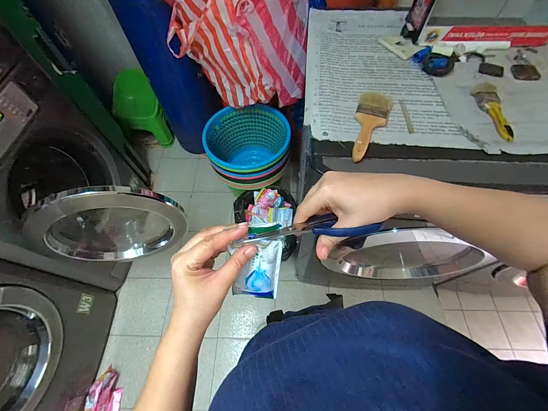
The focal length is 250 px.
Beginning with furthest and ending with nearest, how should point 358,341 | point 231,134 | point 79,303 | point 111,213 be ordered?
1. point 231,134
2. point 111,213
3. point 79,303
4. point 358,341

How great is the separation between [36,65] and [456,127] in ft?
4.549

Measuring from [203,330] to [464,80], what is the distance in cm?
81.6

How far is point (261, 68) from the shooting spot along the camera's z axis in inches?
41.12

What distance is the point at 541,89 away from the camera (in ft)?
1.999

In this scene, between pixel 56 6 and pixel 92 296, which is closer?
pixel 92 296

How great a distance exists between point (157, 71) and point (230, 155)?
58.7 centimetres

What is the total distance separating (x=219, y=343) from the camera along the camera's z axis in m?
1.279

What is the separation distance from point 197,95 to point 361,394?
1.572 metres

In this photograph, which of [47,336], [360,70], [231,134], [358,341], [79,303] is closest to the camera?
[358,341]

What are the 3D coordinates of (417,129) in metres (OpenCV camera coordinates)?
(0.335, -0.177, 0.572)

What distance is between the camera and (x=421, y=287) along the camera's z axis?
4.425 ft

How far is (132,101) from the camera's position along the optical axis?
66.47 inches

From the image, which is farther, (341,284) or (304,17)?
(341,284)

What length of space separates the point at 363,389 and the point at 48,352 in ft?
4.169

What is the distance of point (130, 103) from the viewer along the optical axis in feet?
5.541

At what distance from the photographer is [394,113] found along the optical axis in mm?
597

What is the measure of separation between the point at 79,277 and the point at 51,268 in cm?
14.5

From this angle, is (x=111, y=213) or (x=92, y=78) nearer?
(x=111, y=213)

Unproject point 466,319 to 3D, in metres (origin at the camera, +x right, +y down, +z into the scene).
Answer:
(1.123, 0.664, 1.430)

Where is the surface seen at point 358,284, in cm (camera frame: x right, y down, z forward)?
(46.8, 43.5, 136.1)

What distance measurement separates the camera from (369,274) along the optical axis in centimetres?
103.3

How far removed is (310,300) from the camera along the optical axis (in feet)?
4.563
